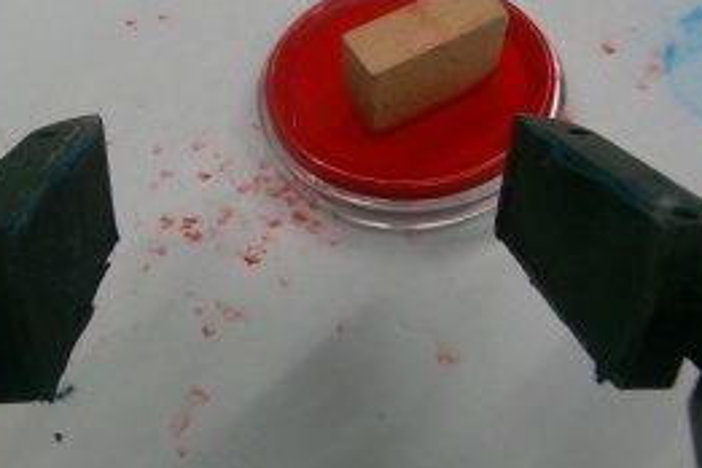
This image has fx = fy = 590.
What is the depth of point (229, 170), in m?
0.166
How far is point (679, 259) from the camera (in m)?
0.070
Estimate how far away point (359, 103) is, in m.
0.147
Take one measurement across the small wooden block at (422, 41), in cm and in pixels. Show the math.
True size ~ 2.5 cm
Opposite edges: (407, 5), (448, 99)
Size in pixels = sqrt((448 - 407)**2 + (99 - 5)**2) = 103 px
